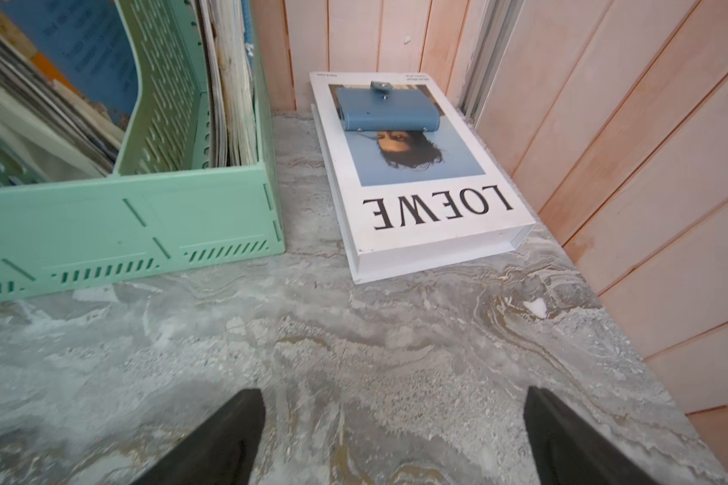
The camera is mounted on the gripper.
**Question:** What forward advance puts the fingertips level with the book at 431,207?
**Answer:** 18 cm forward.

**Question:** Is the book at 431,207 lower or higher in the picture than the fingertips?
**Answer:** Higher.

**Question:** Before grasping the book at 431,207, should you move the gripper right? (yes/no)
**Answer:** Yes.

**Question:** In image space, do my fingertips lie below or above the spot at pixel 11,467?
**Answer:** Above.

